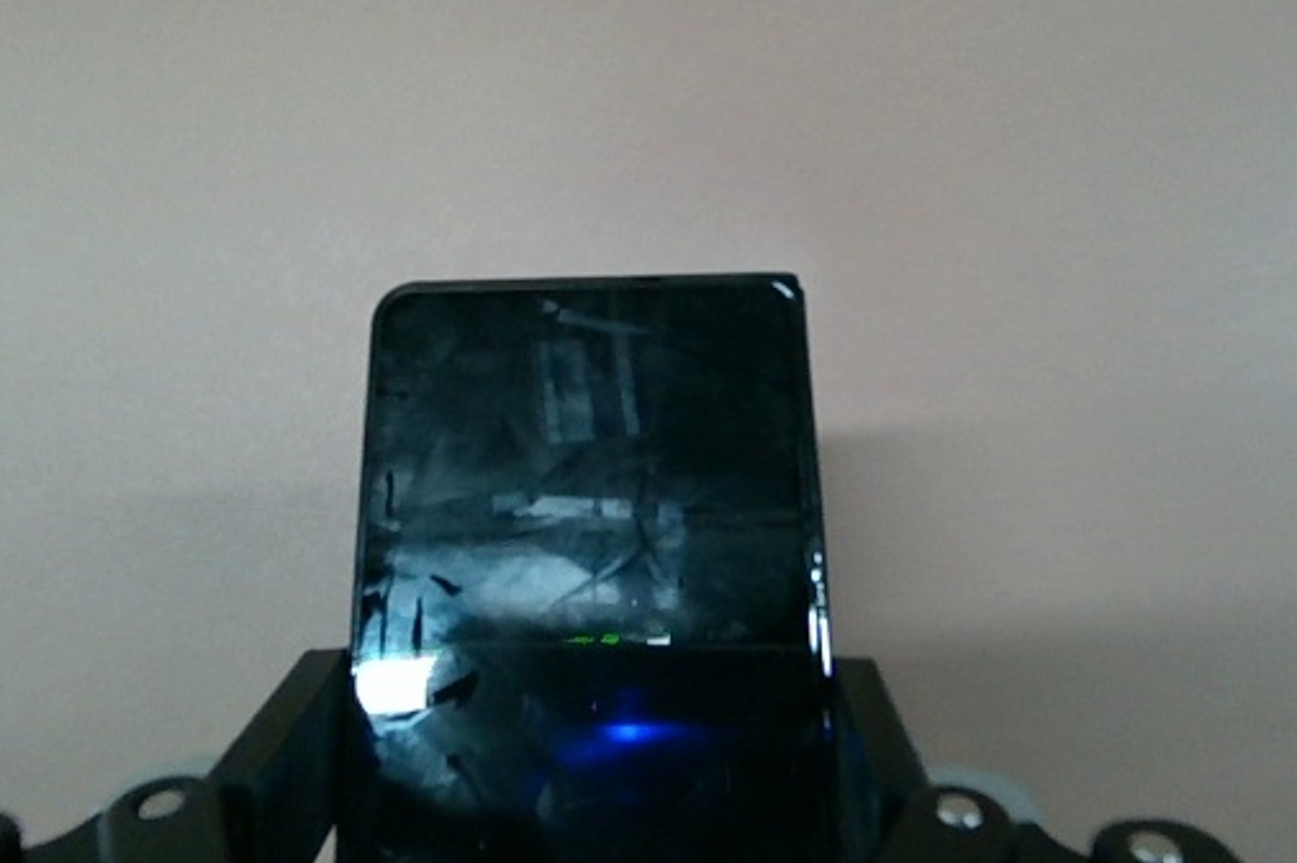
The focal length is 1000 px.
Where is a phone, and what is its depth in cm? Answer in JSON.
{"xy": [591, 735], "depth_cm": 14.7}
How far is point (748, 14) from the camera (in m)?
0.32
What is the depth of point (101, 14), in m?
0.33
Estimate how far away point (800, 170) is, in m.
0.31
